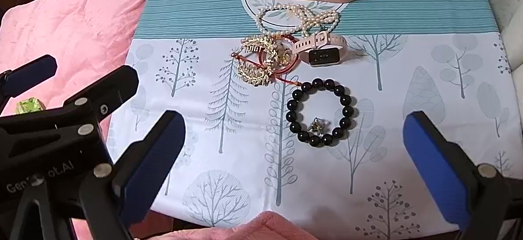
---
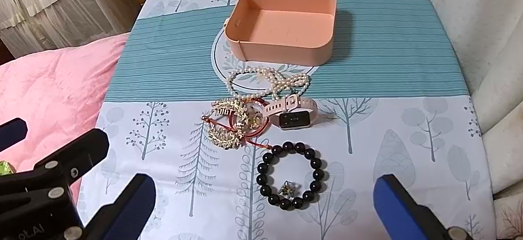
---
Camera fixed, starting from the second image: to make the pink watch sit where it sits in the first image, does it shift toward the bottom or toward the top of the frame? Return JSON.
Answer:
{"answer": "toward the top"}
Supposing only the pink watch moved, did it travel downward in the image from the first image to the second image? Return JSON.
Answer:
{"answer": "yes"}
